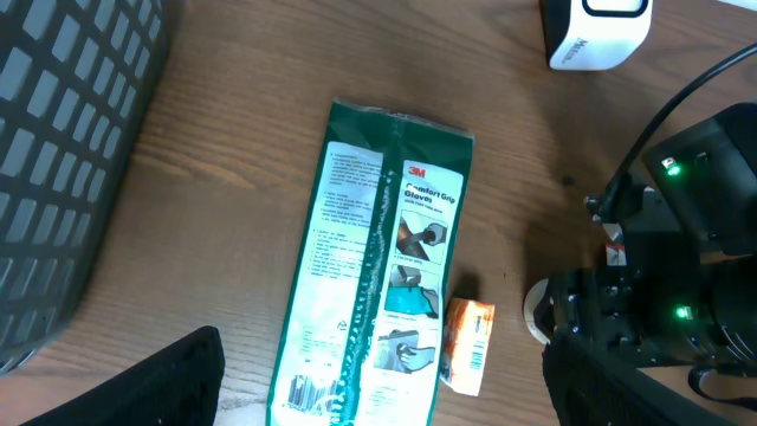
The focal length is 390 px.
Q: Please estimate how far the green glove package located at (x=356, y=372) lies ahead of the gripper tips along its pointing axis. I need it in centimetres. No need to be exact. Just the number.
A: 15
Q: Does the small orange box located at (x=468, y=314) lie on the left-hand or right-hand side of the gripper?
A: right
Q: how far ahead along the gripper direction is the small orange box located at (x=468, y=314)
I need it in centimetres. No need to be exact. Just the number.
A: 18
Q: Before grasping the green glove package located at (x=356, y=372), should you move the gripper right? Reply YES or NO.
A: NO
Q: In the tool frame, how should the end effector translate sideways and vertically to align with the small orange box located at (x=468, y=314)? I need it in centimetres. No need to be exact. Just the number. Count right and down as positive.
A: [7, 15]
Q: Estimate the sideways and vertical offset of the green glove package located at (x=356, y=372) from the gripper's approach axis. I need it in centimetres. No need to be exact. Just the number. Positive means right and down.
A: [-2, 18]
